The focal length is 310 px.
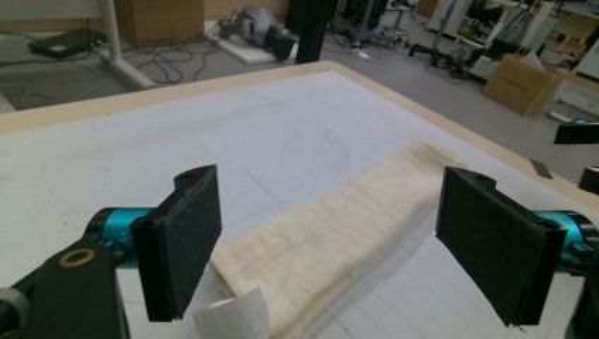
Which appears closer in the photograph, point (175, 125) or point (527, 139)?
point (175, 125)

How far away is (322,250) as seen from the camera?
229 millimetres

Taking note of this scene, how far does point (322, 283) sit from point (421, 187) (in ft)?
0.53

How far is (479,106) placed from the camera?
255.2 cm

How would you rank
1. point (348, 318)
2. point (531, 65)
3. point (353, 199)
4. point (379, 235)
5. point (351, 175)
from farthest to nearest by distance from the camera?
point (531, 65)
point (351, 175)
point (353, 199)
point (379, 235)
point (348, 318)

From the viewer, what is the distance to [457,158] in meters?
0.35

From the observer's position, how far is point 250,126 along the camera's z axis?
0.38 meters

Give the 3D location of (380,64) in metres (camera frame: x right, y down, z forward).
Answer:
(0.771, -1.005, 2.915)

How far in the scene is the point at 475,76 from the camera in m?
3.04

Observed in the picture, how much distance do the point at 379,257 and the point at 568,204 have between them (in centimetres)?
30.8

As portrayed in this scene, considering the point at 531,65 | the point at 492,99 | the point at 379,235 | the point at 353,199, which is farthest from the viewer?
the point at 492,99

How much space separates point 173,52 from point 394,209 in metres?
2.27

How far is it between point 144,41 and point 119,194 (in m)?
2.23

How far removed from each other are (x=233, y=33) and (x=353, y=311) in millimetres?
2584

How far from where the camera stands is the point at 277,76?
0.54 m

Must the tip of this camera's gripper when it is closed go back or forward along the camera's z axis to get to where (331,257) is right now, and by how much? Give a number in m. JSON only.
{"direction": "forward", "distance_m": 0.109}

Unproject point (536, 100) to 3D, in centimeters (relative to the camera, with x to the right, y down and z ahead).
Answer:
(192.2, -55.9, 247.3)

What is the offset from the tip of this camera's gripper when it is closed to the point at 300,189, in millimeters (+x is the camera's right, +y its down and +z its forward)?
(-9, 13, 191)

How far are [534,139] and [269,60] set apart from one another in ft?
6.76

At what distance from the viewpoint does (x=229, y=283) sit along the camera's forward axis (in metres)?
0.19

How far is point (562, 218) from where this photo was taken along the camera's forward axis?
0.07 metres

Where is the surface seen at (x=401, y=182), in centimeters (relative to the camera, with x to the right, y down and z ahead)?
(10.6, 1.4, 31.7)

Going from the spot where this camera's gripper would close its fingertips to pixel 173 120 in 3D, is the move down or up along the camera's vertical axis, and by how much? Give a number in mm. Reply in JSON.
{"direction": "up", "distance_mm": 64}

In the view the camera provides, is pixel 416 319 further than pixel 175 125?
No

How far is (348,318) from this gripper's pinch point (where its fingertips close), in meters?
0.14

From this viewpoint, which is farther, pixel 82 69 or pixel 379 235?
pixel 82 69

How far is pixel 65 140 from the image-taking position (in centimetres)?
29.1
